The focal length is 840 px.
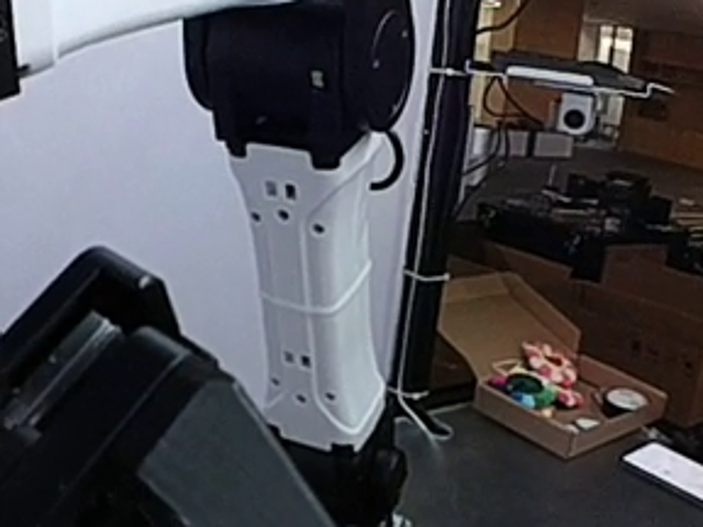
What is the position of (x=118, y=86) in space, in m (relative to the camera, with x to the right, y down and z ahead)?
(-0.177, -0.138, 0.621)

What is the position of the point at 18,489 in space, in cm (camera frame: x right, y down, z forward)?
(-4.4, 2.9, 10.1)

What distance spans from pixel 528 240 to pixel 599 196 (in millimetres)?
605

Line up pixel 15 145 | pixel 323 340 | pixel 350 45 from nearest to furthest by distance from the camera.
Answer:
pixel 350 45, pixel 323 340, pixel 15 145

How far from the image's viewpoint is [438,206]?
824 mm

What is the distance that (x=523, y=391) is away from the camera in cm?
88.6

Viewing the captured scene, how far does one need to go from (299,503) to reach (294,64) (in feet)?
0.897

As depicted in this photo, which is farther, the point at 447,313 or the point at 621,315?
the point at 621,315

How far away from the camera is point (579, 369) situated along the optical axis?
101.1 centimetres

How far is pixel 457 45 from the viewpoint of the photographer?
787 mm

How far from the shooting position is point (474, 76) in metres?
0.802

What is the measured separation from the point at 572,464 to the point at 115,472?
0.759 m

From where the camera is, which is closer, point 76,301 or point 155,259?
point 76,301

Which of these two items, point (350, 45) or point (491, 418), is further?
point (491, 418)

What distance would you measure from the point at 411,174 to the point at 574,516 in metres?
0.360

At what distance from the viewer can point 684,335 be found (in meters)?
2.249

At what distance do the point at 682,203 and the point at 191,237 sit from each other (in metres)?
3.773

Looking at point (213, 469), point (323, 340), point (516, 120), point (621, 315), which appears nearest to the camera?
point (213, 469)

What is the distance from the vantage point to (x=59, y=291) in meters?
0.122

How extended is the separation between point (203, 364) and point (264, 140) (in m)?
0.282

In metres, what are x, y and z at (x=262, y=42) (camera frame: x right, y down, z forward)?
(-0.038, -0.096, 0.356)

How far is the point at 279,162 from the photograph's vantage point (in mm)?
387

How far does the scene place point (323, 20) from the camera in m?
0.341
